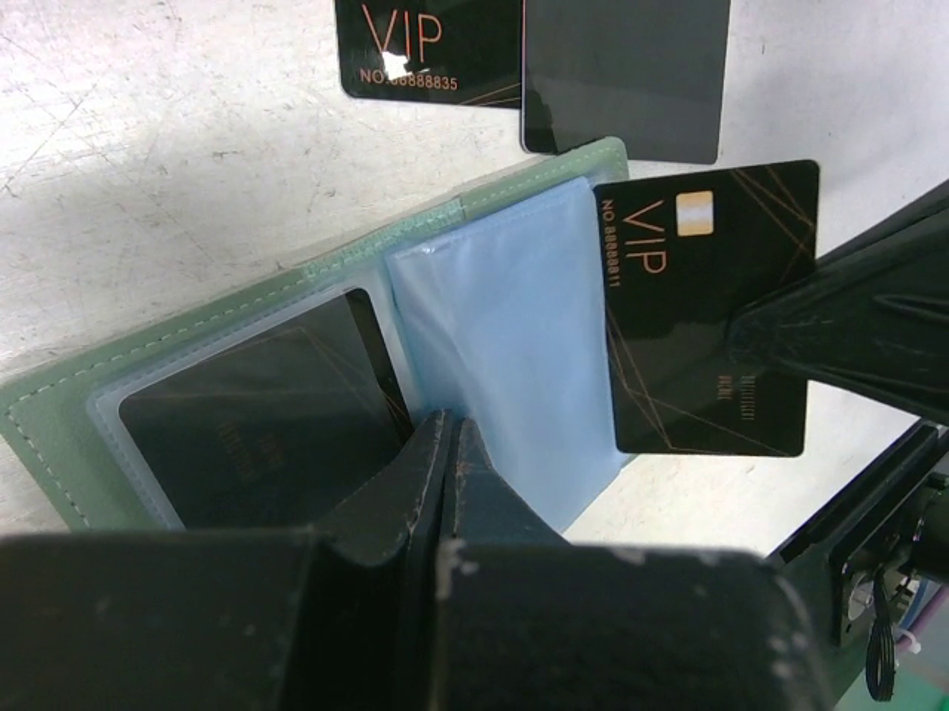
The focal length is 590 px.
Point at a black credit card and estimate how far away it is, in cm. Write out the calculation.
Position in the image: (264, 433)
Opposite edges: (160, 486), (395, 375)
Apparent span = √((395 − 160)² + (486 − 375)²) = 260 px
Physical span ≈ 5.3 cm
Depth = focal length × physical span / apparent span = 590 × 5.3 / 260 = 12.0 cm
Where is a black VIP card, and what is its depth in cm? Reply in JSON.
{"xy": [697, 245], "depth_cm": 15.1}
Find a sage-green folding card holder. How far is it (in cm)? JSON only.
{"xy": [51, 430], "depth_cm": 10.2}
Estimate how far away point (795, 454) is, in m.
0.16
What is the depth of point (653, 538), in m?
0.22
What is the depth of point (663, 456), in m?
0.21
